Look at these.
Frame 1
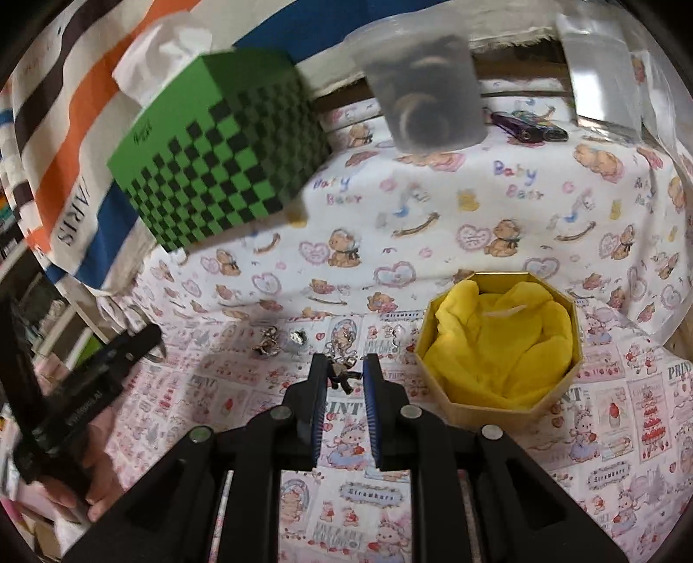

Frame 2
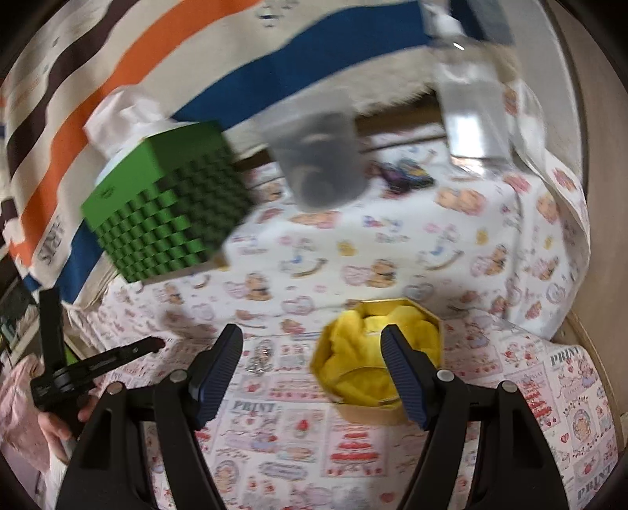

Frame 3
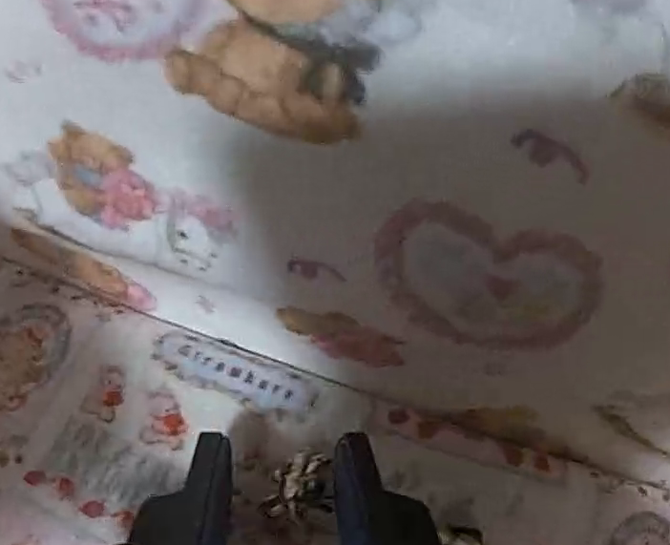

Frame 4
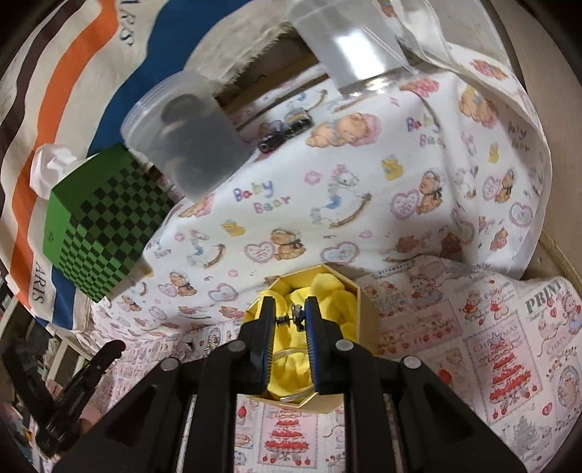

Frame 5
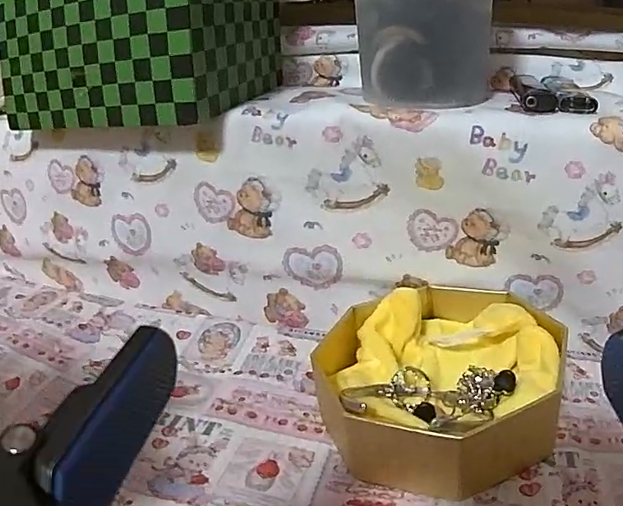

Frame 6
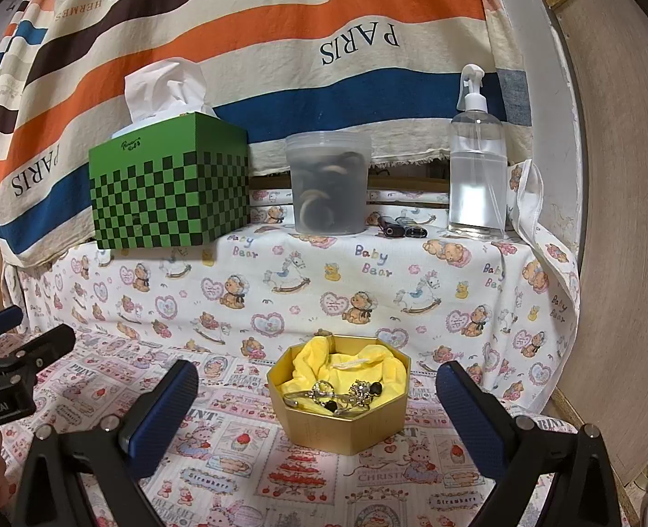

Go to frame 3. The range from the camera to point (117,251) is 12 centimeters.
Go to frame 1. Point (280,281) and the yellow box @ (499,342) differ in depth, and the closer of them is the yellow box @ (499,342).
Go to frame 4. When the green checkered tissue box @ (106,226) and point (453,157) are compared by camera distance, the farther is the green checkered tissue box @ (106,226).
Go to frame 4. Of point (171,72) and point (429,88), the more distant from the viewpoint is point (171,72).
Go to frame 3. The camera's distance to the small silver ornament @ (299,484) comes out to 13 centimeters.
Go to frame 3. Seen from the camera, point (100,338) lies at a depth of 15 centimeters.
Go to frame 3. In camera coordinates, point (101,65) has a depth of 8 centimeters.
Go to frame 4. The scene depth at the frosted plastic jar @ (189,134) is 15 centimeters.
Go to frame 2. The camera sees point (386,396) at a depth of 17 centimeters.
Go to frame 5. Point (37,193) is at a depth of 35 centimeters.
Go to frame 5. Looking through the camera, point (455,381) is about 24 centimeters away.
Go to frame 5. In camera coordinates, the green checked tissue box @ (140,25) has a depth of 25 centimeters.
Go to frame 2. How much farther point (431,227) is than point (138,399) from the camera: 12 centimeters.
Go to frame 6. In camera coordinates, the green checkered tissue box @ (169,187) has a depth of 24 centimeters.
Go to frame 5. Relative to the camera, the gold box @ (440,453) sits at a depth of 18 centimeters.
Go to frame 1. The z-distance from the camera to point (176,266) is 29 centimeters.
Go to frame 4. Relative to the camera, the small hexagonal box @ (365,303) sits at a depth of 15 centimeters.
